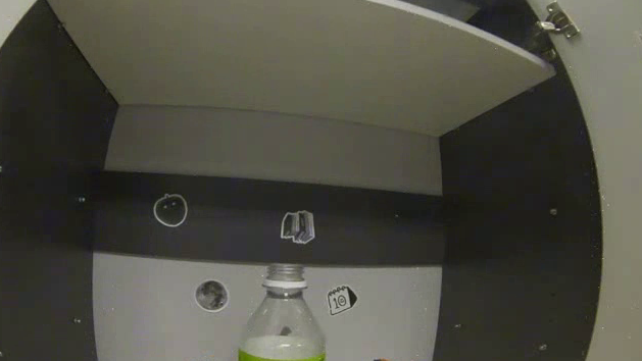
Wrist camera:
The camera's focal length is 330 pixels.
what is distance of the spot at pixel (82, 21) to the camera
Tell me briefly.
19.7 centimetres from the camera.
How far is the spot at pixel (121, 96) from where the picture was taken? Tell me briefly.
Maybe 33.8 centimetres.
Range to the spot at pixel (303, 99)? Tell me briefly.
Depth: 38.2 centimetres.
Report the depth value at the spot at pixel (47, 201). Tell me briefly.
The depth is 21.0 centimetres.
Checking: how far is the spot at pixel (305, 44) from my camera right now? Tell me briefly.
27.8 centimetres.
How far does the spot at pixel (56, 197) lie from the point of view of this shot? Tell me briefly.
Close to 22.8 centimetres.
what depth is the spot at pixel (48, 199) at
Tell me briefly.
The camera is 21.3 centimetres from the spot at pixel (48, 199).
